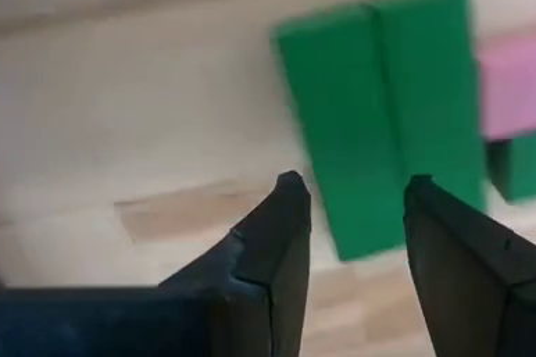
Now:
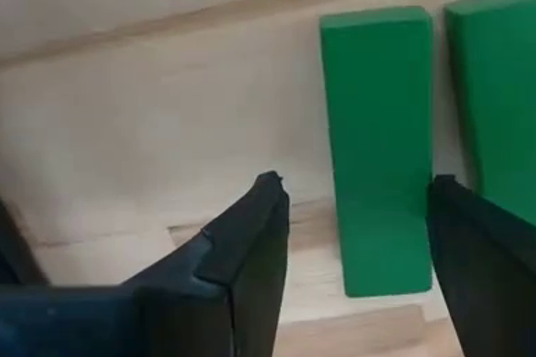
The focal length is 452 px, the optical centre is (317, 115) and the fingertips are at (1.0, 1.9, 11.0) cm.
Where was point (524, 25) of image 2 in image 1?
[435, 21]
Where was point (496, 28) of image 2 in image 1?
[412, 23]
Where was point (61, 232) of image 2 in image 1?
[0, 214]
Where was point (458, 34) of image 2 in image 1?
[382, 27]
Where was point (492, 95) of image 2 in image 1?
[409, 79]
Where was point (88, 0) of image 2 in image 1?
out of view
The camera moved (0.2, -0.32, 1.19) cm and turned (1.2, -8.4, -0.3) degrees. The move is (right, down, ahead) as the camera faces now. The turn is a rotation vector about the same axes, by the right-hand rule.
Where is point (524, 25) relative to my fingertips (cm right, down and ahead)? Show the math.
Match in image 1: (435, 21)
Lens distortion: small
With the camera's turn undone = (435, 21) rotated by (-1.2, 8.4, 0.3) degrees = (509, 27)
Parallax in x = 509 - 524 = -15 px
Pixels from centre = 509 - 317 = 192 px
Depth = (focal length * move right - pixels from centre * move ahead) / parallax = (452 * 0.2 - 192 * 1.19) / (-15) = (90.4 - 228.48) / (-15) = -138.08 / (-15) = 9.2 cm
Right of the camera = (x - centre x) * depth / focal length = (524 - 317) * 9.2 / 452 = 4.2 cm
Down from the camera = (y - centre y) * depth / focal length = (25 - 115) * 9.2 / 452 = -1.8 cm
From the fingertips = (right, down, depth) - fingertips = (4.2, -1.8, 9.2) - (1.0, 1.9, 11.0) = (3.2, -3.7, -1.8) cm
If I closed now, would that point be between the fingertips? no
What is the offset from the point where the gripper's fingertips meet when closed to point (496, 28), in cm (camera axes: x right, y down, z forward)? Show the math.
Match in image 1: (412, 23)
Lens distortion: small
With the camera's turn undone = (412, 23) rotated by (-1.2, 8.4, 0.3) degrees = (484, 30)
Parallax in x = 484 - 496 = -12 px
Pixels from centre = 484 - 317 = 167 px
Depth = (focal length * move right - pixels from centre * move ahead) / parallax = (452 * 0.2 - 167 * 1.19) / (-12) = (90.4 - 198.73) / (-12) = -108.33 / (-12) = 9.0 cm
Right of the camera = (x - centre x) * depth / focal length = (496 - 317) * 9.0 / 452 = 3.6 cm
Down from the camera = (y - centre y) * depth / focal length = (28 - 115) * 9.0 / 452 = -1.7 cm
From the fingertips = (right, down, depth) - fingertips = (3.6, -1.7, 9.0) - (1.0, 1.9, 11.0) = (2.6, -3.6, -2.0) cm
If I closed now, would that point be between the fingertips? no
